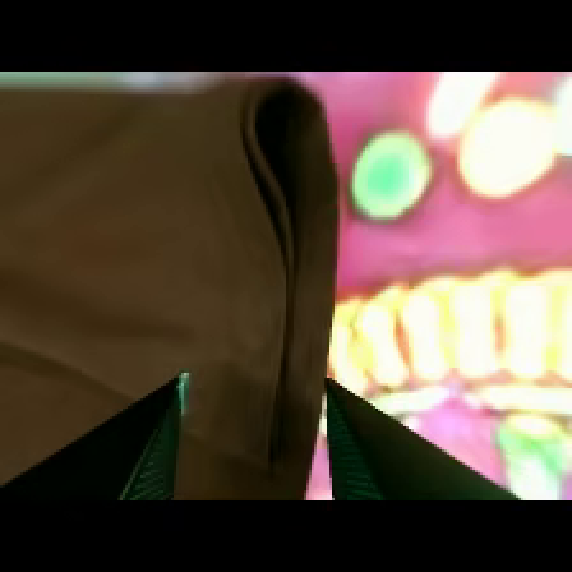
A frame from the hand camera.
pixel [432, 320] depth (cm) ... 18.2
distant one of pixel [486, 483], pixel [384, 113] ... pixel [384, 113]
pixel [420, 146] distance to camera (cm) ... 17.8
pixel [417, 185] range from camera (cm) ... 18.0
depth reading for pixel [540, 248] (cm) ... 16.5
